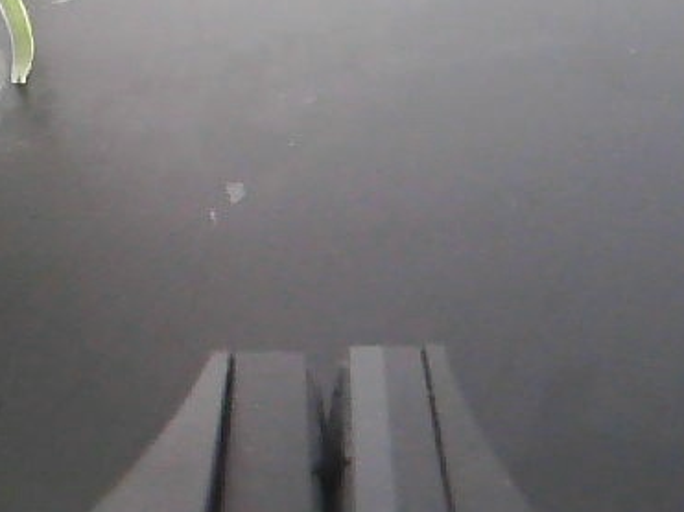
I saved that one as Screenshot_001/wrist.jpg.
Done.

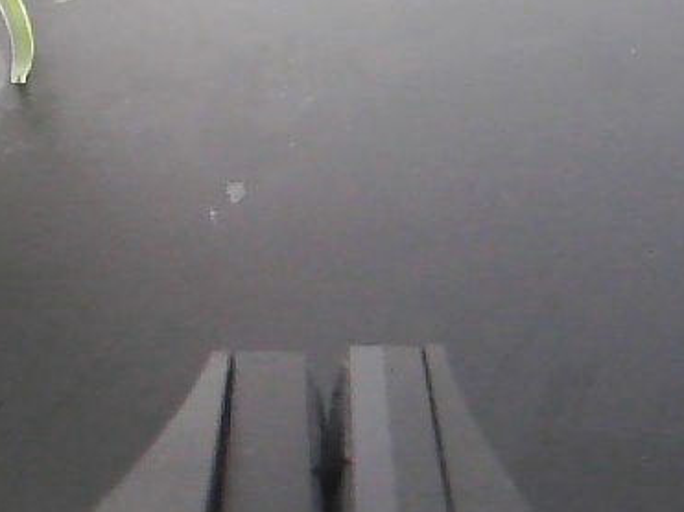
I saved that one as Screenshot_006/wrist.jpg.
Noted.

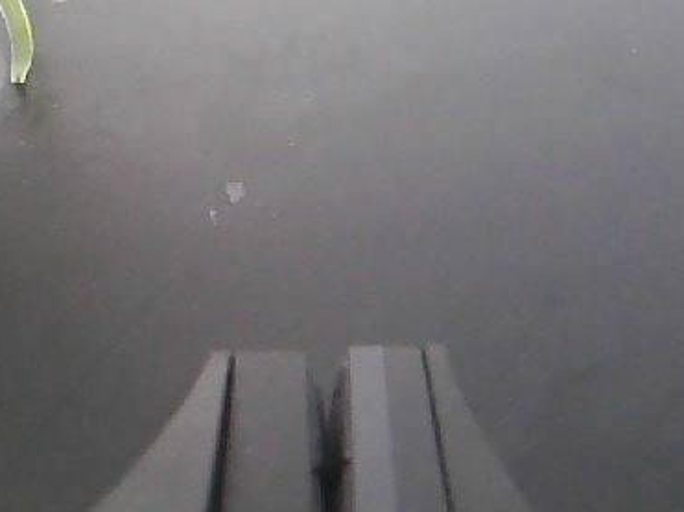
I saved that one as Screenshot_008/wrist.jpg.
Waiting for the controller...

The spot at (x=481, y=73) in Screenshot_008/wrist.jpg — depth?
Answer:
I'd estimate 0.433 m.
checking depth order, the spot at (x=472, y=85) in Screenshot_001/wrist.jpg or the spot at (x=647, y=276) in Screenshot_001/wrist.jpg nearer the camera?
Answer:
It looks like the spot at (x=647, y=276) in Screenshot_001/wrist.jpg is nearer.
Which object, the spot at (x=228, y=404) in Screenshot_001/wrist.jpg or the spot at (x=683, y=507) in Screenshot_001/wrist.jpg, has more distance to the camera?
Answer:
My answer is the spot at (x=683, y=507) in Screenshot_001/wrist.jpg.
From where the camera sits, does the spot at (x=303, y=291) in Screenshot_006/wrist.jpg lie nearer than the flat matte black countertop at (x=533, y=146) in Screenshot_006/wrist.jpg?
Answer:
yep
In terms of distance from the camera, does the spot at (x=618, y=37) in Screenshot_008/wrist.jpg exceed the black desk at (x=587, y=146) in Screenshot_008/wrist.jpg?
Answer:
yep
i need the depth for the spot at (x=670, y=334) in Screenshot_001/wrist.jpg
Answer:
It's about 0.297 m away.
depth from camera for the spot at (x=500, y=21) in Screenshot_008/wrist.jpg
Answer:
Depth: 0.471 m.
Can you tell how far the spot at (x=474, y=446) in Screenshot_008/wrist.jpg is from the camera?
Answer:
Estimated at 0.099 m.
